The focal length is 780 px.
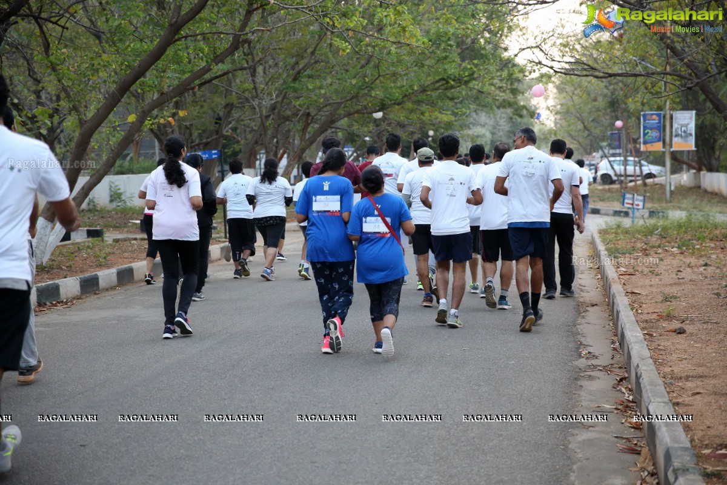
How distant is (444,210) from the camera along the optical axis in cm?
836

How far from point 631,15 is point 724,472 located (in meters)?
8.63

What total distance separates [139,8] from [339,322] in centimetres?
1032

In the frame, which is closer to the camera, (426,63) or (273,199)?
(273,199)

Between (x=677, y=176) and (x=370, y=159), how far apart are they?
41.9 m

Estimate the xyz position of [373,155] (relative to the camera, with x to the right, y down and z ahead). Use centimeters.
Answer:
(15, -133, 1199)

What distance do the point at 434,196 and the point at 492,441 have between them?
164 inches

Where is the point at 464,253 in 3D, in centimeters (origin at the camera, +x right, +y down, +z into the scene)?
(107, 11, 830)

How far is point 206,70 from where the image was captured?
13.4m

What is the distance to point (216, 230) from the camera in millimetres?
20344

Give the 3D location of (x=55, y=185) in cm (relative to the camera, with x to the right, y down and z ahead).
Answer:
(-150, -28, 381)

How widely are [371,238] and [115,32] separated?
1021 centimetres

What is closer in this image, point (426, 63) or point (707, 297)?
point (707, 297)

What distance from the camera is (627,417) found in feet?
17.0

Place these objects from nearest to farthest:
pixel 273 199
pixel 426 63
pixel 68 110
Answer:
pixel 273 199, pixel 68 110, pixel 426 63

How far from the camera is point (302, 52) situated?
71.9ft

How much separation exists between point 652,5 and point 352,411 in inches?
460

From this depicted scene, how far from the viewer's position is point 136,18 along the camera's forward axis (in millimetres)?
17375

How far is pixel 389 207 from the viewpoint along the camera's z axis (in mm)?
6711

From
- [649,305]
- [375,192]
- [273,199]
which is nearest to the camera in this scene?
[375,192]

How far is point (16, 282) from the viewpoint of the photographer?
374 centimetres

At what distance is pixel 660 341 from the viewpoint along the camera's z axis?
23.0 feet
